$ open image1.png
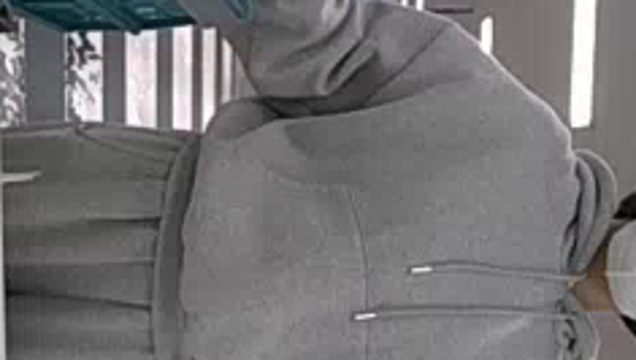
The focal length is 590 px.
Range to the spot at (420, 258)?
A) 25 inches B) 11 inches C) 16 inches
A)
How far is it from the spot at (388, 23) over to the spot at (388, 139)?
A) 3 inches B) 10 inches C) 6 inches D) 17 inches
C)
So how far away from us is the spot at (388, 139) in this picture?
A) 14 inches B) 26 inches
B)
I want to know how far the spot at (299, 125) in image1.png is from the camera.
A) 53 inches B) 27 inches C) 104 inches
B)
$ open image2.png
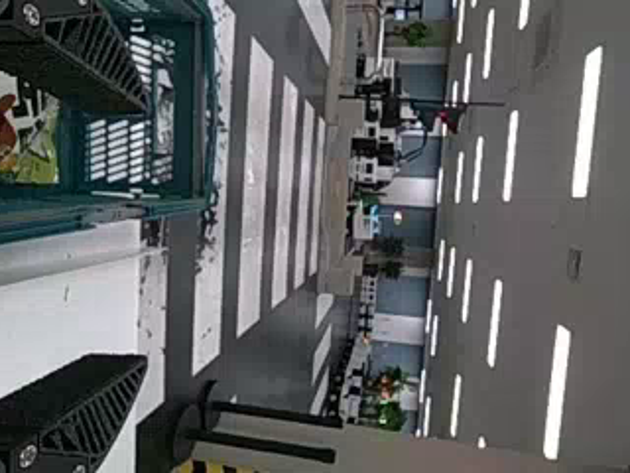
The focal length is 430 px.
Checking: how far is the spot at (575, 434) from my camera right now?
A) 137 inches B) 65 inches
A)
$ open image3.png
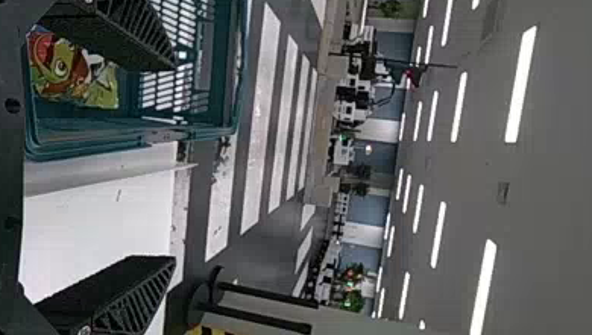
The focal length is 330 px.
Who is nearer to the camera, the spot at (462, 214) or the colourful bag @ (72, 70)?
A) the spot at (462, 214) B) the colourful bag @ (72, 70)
B)
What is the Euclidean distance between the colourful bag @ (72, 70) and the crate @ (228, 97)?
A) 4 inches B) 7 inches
B)
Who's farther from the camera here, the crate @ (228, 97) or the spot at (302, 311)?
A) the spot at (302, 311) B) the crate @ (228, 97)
A)
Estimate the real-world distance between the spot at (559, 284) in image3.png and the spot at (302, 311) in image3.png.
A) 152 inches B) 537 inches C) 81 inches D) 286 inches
C)
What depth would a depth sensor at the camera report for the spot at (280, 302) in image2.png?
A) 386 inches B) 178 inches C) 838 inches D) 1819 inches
B)
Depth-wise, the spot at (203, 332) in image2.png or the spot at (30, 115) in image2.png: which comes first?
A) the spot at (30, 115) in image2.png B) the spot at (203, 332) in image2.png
A)
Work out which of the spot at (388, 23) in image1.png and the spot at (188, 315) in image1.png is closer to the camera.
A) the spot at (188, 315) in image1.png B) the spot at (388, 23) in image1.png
A)
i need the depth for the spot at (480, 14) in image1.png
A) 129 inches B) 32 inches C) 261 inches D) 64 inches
C)
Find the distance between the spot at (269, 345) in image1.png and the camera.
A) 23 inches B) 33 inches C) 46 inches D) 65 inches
A)
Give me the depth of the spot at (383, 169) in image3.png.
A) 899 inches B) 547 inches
B)
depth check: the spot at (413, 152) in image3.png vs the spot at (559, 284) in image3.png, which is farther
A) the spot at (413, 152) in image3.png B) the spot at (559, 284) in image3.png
A)
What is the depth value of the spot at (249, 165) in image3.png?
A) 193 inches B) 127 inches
B)
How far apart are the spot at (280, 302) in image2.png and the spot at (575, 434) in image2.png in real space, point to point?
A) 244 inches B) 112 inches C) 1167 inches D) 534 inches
B)
